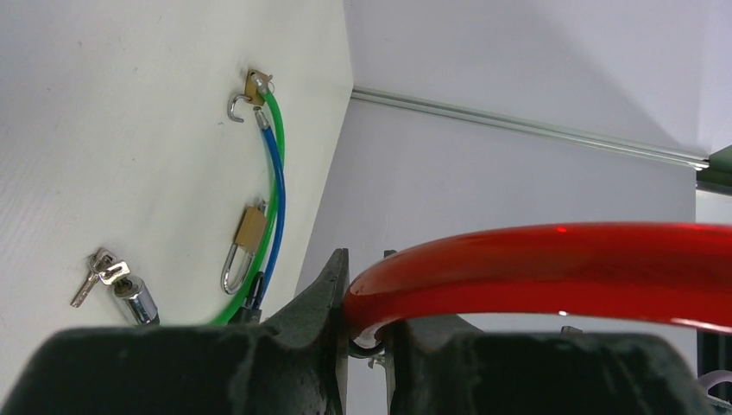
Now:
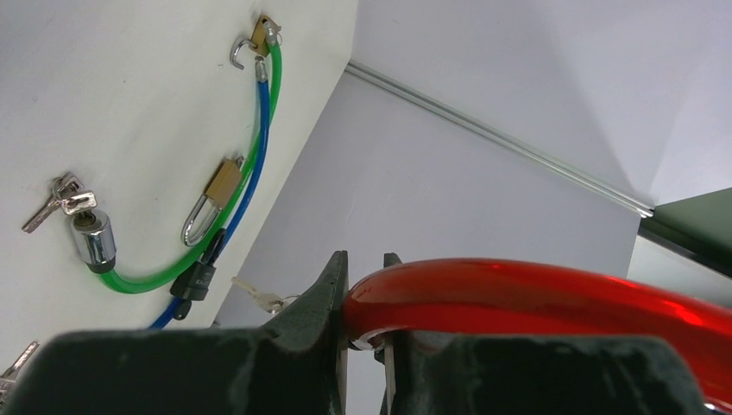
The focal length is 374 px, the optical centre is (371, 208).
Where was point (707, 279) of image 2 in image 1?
out of view
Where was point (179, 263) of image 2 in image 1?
[225, 311]
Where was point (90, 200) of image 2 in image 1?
[123, 268]
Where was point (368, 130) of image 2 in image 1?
[386, 149]
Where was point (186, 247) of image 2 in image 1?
[228, 295]
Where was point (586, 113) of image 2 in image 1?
[601, 79]
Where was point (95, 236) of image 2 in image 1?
[134, 299]
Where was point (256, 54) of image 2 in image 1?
[253, 105]
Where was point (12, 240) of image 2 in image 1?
[64, 316]
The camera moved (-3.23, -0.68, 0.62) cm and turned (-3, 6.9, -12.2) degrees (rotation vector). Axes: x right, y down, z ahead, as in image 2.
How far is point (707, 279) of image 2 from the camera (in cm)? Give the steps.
Match in image 1: out of view, so can't triangulate
Depth ≈ 164.2 cm
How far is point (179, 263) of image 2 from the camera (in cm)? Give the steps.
Match in image 1: (225, 311)
Lens distortion: small
Corrected for the turn = (225, 311) rotated by (3, -6.9, 12.2) degrees = (155, 256)
Disparity in x = 155 - 179 = -24 px
Pixels from centre = 155 - 371 = -216 px
Depth = (focal length * move right - pixels from centre * move ahead) / disparity = (374 * (-3.23) - (-216) * 0.62) / (-24) = (-1208.02 - (-133.92)) / (-24) = -1074.1 / (-24) = 44.8 cm
